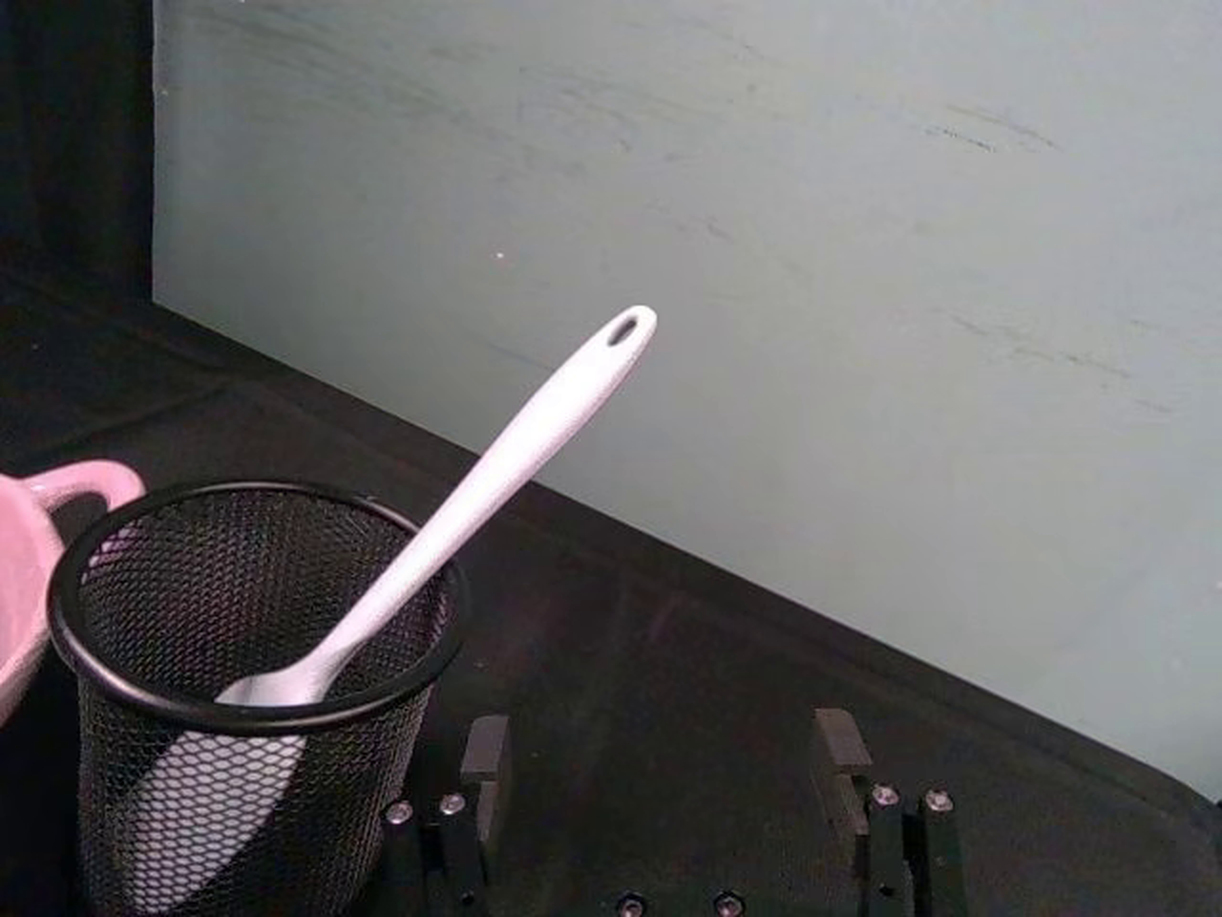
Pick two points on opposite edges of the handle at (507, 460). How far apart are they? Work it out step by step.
Real span ~ 13.2 cm
Endpoints: (304, 664), (654, 314)
Span in the image = sqrt((654 - 304)**2 + (664 - 314)**2) = 495 px
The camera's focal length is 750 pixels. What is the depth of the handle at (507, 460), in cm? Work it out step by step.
Distance = focal length * real span / span in the image = 750 * 13.2 / 495 = 20.0 cm
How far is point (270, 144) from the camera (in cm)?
76.4
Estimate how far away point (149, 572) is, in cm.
19.0
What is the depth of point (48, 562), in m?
0.213
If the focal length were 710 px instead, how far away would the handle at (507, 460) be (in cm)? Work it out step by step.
Distance = focal length * real span / span in the image = 710 * 13.2 / 495 = 18.9 cm
